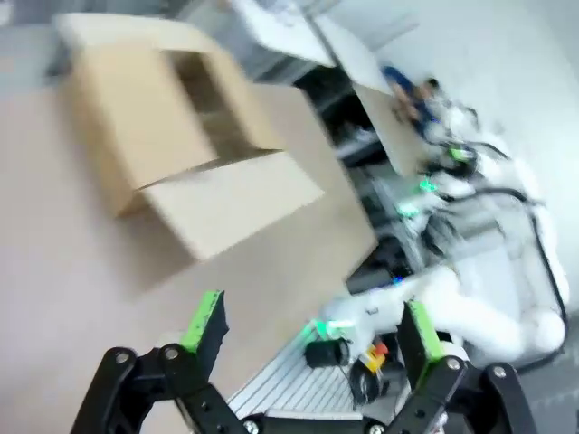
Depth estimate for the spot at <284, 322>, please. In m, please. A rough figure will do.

0.6 meters.

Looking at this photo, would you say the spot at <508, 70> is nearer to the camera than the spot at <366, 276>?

No.

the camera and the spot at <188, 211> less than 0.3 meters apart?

No.

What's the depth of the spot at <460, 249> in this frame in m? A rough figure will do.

2.1 meters.

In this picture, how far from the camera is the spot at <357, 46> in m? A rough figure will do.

2.3 meters.

